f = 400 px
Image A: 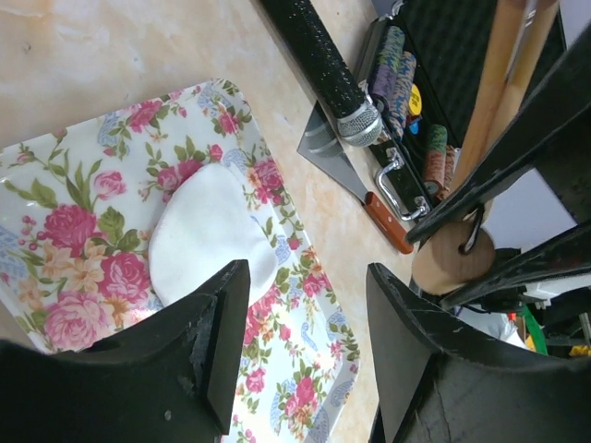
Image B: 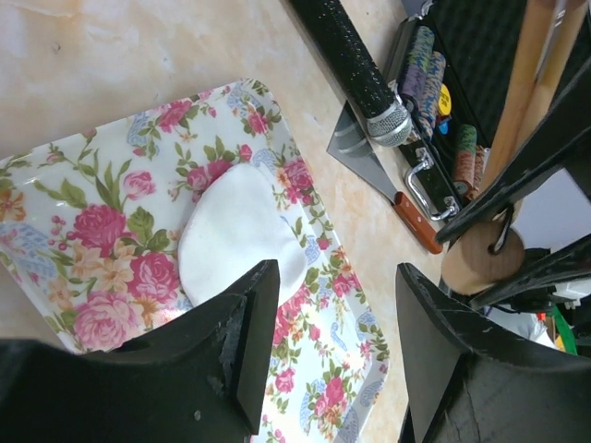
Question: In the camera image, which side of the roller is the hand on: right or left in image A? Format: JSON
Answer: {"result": "left"}

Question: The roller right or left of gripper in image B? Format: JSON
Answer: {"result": "right"}

